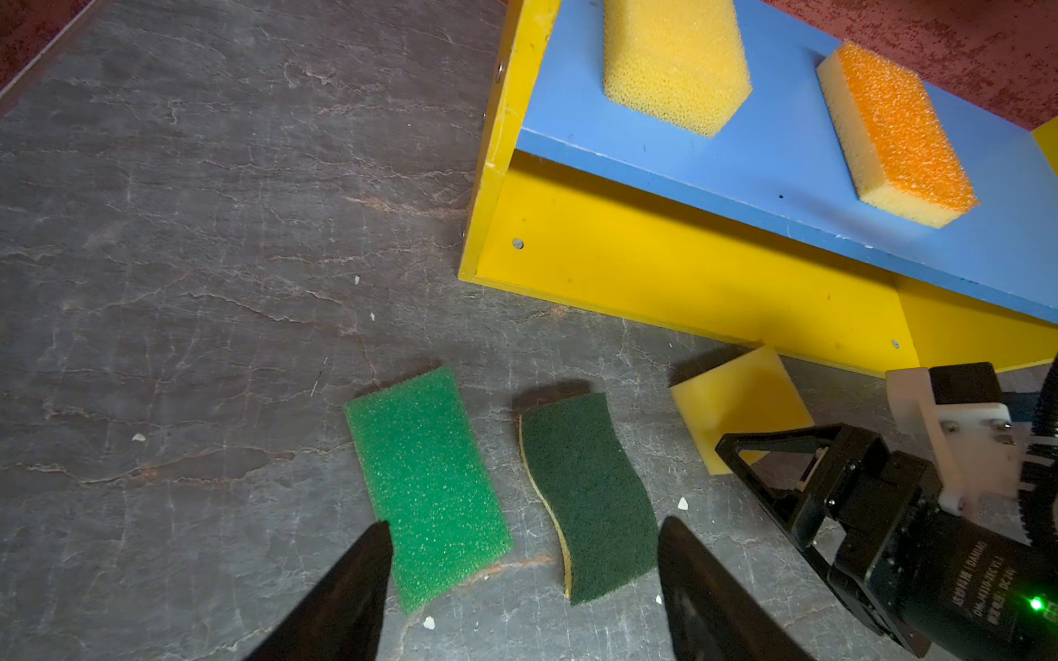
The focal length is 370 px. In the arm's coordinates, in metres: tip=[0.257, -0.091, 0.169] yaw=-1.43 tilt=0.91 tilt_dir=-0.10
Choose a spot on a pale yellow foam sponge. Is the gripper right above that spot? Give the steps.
Pale yellow foam sponge: at (674, 60)
Spot straight below the gripper: (455, 515)
Gap right in the picture ≈ 0.070 m
Gap up in the picture ≈ 0.187 m
Picture right, in the arm's axes = (cos(yaw), sin(yaw)) = (cos(-1.43), sin(-1.43)) = (0.140, -0.990)
Picture up, in the arm's axes = (-sin(yaw), cos(yaw)) = (0.990, 0.140)
Move = gap right × picture right + gap up × picture up = 0.070 × (0.140, -0.990) + 0.187 × (0.990, 0.140) = (0.195, -0.043) m
New position = tip + move = (0.257, -0.091) + (0.195, -0.043) = (0.452, -0.134) m
Length of the move = √(0.195² + (-0.043)²) = 0.200 m
Lined up (within 0.02 m)? 0.200 ≥ 0.02, so no
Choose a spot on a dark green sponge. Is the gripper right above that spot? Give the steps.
Dark green sponge: at (582, 473)
Spot straight below the gripper: (455, 515)
Gap right in the picture ≈ 0.080 m
Gap up in the picture ≈ 0.022 m
Picture right, in the arm's axes = (cos(yaw), sin(yaw)) = (cos(-1.43), sin(-1.43)) = (0.140, -0.990)
Picture up, in the arm's axes = (-sin(yaw), cos(yaw)) = (0.990, 0.140)
Move = gap right × picture right + gap up × picture up = 0.080 × (0.140, -0.990) + 0.022 × (0.990, 0.140) = (0.033, -0.076) m
New position = tip + move = (0.257, -0.091) + (0.033, -0.076) = (0.290, -0.167) m
Length of the move = √(0.033² + (-0.076)²) = 0.083 m
Lined up (within 0.02 m)? 0.083 ≥ 0.02, so no
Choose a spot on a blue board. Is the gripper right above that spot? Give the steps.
Blue board: at (766, 175)
Spot straight below the gripper: (455, 515)
Gap right in the picture ≈ 0.147 m
Gap up in the picture ≈ 0.166 m
Picture right, in the arm's axes = (cos(yaw), sin(yaw)) = (cos(-1.43), sin(-1.43)) = (0.140, -0.990)
Picture up, in the arm's axes = (-sin(yaw), cos(yaw)) = (0.990, 0.140)
Move = gap right × picture right + gap up × picture up = 0.147 × (0.140, -0.990) + 0.166 × (0.990, 0.140) = (0.185, -0.122) m
New position = tip + move = (0.257, -0.091) + (0.185, -0.122) = (0.442, -0.213) m
Length of the move = √(0.185² + (-0.122)²) = 0.222 m
Lined up (within 0.02 m)? 0.222 ≥ 0.02, so no
